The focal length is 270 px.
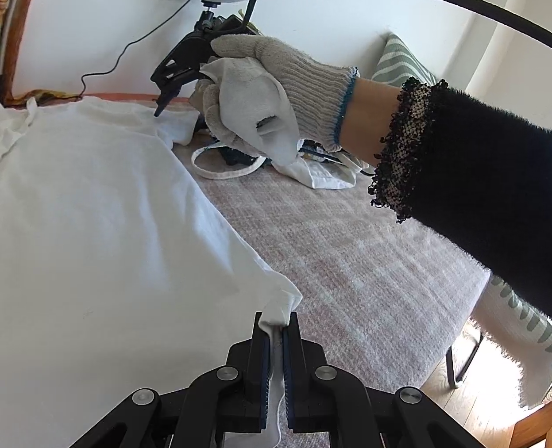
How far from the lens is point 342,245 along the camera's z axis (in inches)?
10.61

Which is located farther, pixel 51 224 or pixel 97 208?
pixel 97 208

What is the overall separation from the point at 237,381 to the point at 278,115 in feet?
0.54

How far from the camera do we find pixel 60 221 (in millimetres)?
154

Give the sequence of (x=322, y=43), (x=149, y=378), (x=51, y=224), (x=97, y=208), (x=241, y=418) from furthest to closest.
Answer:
(x=322, y=43) > (x=97, y=208) > (x=51, y=224) > (x=149, y=378) > (x=241, y=418)

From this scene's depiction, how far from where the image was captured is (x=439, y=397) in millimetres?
572

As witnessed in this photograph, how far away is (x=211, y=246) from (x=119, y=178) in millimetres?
115

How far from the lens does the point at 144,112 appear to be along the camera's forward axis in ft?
1.07

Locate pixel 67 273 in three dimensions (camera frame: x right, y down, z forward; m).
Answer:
(-0.128, 0.027, 0.128)

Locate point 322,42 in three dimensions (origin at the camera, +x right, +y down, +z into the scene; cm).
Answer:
(12.3, -49.0, 60.1)

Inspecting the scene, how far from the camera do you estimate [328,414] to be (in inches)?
2.33

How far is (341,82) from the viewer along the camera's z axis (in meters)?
0.17

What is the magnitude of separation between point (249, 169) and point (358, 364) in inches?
8.55

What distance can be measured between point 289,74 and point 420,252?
28.8 cm

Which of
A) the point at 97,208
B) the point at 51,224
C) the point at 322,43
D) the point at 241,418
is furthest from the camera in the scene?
the point at 322,43

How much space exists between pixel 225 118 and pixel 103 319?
6.55 inches

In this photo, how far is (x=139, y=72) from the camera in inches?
17.29

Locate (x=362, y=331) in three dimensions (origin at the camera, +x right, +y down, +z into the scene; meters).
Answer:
(0.066, 0.080, 0.187)

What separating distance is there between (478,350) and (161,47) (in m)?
1.43

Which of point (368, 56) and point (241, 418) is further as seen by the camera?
point (368, 56)

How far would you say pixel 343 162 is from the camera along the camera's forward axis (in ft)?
1.30

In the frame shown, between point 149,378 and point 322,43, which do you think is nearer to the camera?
point 149,378

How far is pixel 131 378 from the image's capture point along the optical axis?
0.336ft
